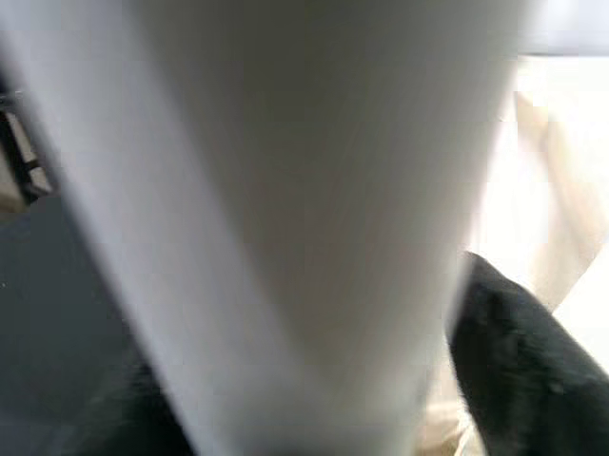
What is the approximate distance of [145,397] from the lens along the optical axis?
0.06 m

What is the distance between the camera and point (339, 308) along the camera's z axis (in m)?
0.06

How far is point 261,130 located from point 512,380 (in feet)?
0.18

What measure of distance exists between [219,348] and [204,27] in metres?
0.04

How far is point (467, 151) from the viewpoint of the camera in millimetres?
64

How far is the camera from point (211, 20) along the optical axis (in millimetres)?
39

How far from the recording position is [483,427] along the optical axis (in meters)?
0.07

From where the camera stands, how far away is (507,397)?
62 mm

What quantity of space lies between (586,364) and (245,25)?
66 mm

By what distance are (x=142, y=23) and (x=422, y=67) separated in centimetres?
3.7

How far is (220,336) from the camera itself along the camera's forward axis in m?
0.06

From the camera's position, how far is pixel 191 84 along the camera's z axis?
0.05 meters

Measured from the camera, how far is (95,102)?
0.06 metres

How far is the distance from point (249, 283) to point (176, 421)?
2.8 centimetres

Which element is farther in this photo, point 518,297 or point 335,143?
point 518,297

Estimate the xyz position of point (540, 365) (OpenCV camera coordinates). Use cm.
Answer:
(3.7, 2.2, 6.0)

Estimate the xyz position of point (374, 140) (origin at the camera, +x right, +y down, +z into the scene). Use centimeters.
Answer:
(0.9, -1.1, 5.0)

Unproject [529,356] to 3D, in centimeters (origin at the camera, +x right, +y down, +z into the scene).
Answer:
(3.6, 2.2, 6.2)

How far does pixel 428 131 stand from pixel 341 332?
1.29 inches

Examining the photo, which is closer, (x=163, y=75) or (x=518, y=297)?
(x=163, y=75)
